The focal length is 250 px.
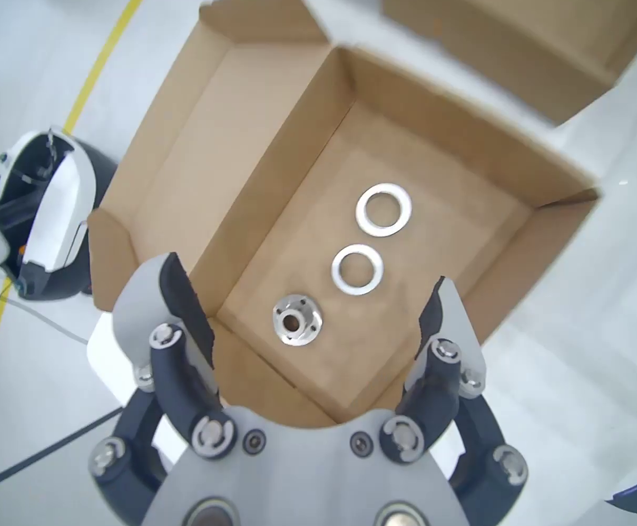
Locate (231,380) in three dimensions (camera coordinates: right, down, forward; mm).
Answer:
(-83, 112, 233)

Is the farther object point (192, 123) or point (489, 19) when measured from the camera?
point (192, 123)

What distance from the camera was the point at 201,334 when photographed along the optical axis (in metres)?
0.092

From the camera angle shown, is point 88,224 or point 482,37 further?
point 88,224

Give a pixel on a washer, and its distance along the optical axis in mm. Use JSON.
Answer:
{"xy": [356, 269], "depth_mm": 262}

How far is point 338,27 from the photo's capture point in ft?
0.871

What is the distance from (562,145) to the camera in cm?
22.3

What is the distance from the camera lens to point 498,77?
22.1 cm

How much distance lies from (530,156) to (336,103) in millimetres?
170

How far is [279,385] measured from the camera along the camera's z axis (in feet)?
0.854

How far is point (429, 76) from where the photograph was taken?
0.810 feet

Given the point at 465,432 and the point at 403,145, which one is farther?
the point at 403,145

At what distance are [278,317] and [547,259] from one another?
0.748ft

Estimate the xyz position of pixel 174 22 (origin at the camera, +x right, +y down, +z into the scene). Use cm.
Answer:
(-70.3, -117.7, 112.7)

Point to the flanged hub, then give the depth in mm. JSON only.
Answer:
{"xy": [296, 322], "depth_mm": 265}

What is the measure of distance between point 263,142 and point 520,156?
0.670ft

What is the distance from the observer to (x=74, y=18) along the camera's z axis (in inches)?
50.44

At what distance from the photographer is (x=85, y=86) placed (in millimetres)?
1263

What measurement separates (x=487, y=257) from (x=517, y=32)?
0.176 metres
